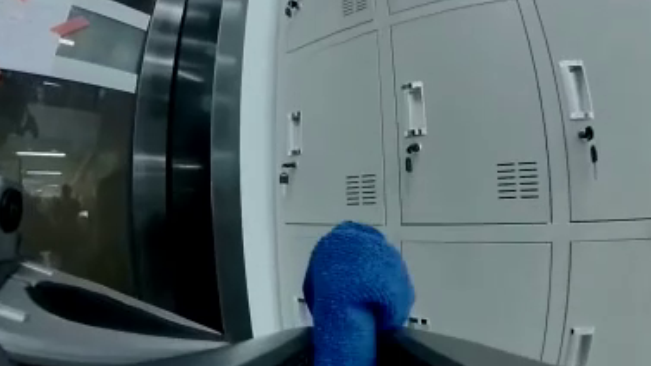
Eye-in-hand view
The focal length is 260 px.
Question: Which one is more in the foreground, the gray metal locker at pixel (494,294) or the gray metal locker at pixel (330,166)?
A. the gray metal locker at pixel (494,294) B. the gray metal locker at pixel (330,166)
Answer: A

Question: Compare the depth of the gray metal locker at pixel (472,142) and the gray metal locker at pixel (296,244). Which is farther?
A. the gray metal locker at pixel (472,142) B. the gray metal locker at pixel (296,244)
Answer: B

